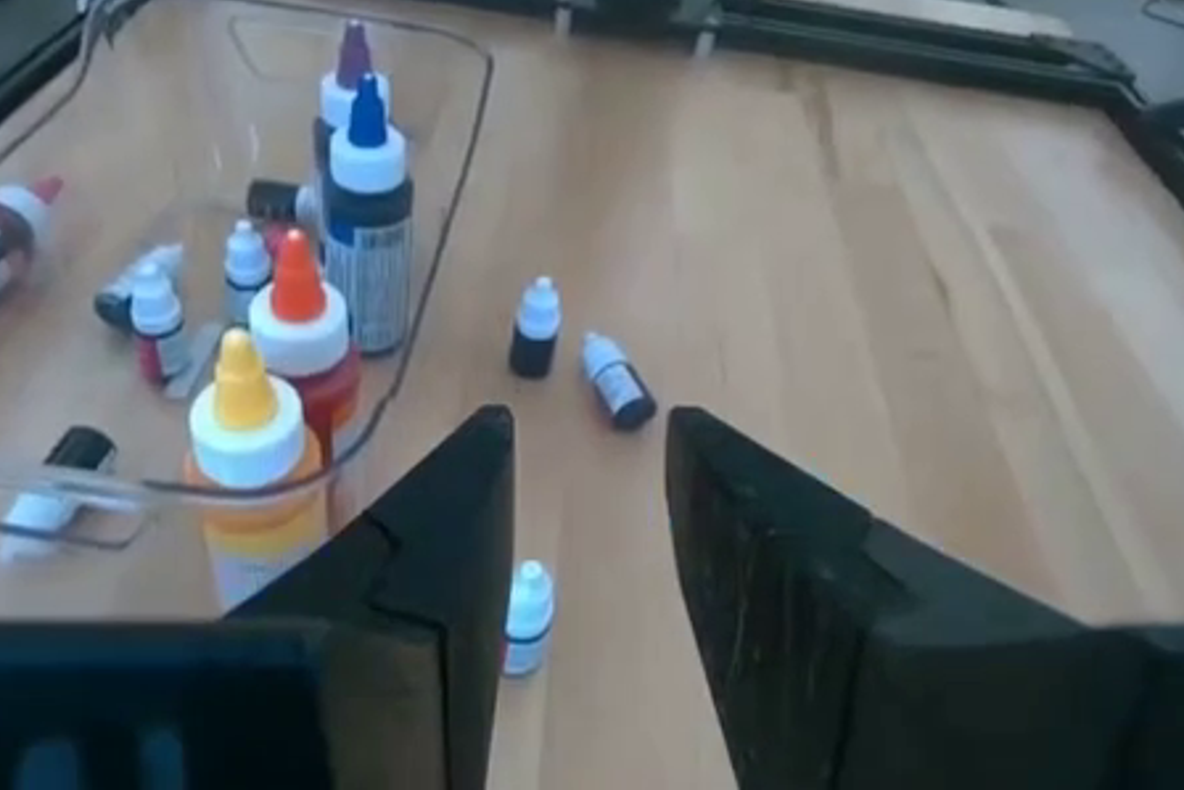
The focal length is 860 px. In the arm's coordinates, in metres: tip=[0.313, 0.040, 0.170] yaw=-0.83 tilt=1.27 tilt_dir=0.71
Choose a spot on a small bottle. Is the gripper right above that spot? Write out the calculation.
Small bottle: pixel (611, 371)
Spot straight below the gripper: below the image
Offset right in the image ≈ 0.041 m
Offset up in the image ≈ 0.186 m
Image right, in the arm's axes = (cos(yaw), sin(yaw)) = (cos(-0.83), sin(-0.83)) = (0.675, -0.738)
Image up, in the arm's axes = (-sin(yaw), cos(yaw)) = (0.738, 0.675)
Move = offset right × image right + offset up × image up = 0.041 × (0.675, -0.738) + 0.186 × (0.738, 0.675) = (0.165, 0.095) m
Goal = tip + move = (0.313, 0.040) + (0.165, 0.095) = (0.478, 0.135) m
Length of the move = √(0.165² + 0.095²) = 0.190 m
Lined up (within 0.02 m)? 0.190 ≥ 0.02, so no
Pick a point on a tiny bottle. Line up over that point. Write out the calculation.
Tiny bottle: pixel (159, 315)
Spot straight below the gripper: below the image
Offset right in the image ≈ -0.134 m
Offset up in the image ≈ 0.174 m
Image right, in the arm's axes = (cos(yaw), sin(yaw)) = (cos(-0.83), sin(-0.83)) = (0.675, -0.738)
Image up, in the arm's axes = (-sin(yaw), cos(yaw)) = (0.738, 0.675)
Move = offset right × image right + offset up × image up = -0.134 × (0.675, -0.738) + 0.174 × (0.738, 0.675) = (0.038, 0.216) m
Goal = tip + move = (0.313, 0.040) + (0.038, 0.216) = (0.351, 0.256) m
Length of the move = √(0.038² + 0.216²) = 0.219 m
Lined up to begin with (within 0.02 m)? 0.219 ≥ 0.02, so no
